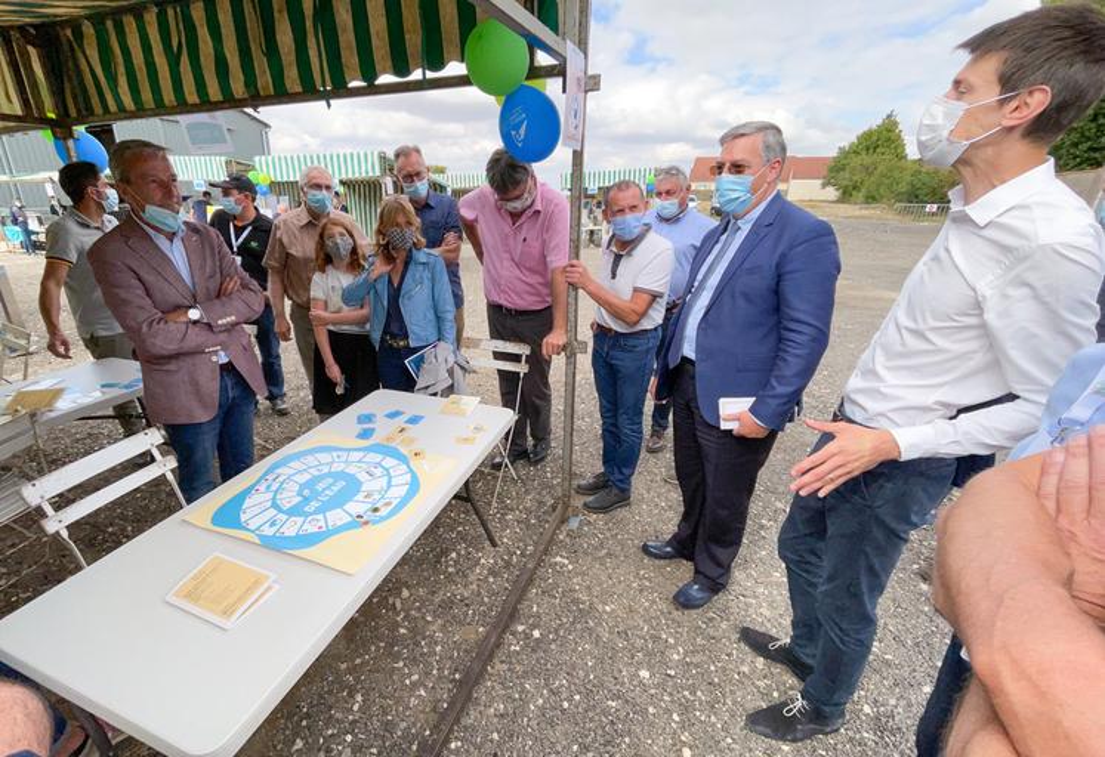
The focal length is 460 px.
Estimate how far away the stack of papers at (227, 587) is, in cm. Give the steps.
Opposite edges: (166, 601), (274, 576)
True size ≈ 31.4 cm
Size in pixels = √((274 - 166)² + (601 - 576)²) = 111 px
Depth = focal length · true size / size in pixels = 460 · 31.4 / 111 = 130.1 cm
